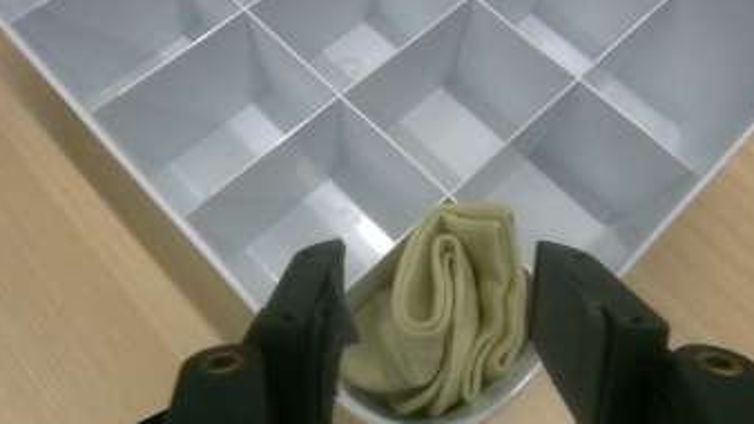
Q: To pick up the cream cloth, how wide is it across?
a: 22 millimetres
b: 49 millimetres
A: b: 49 millimetres
Q: how long is the cream cloth
a: 16 millimetres
b: 35 millimetres
c: 75 millimetres
A: c: 75 millimetres
Q: What's the distance between the cream cloth at column 438, row 324 and the white compartmented plastic tray at column 326, row 94?
a: 25 millimetres
b: 112 millimetres
c: 12 millimetres
d: 53 millimetres
A: b: 112 millimetres
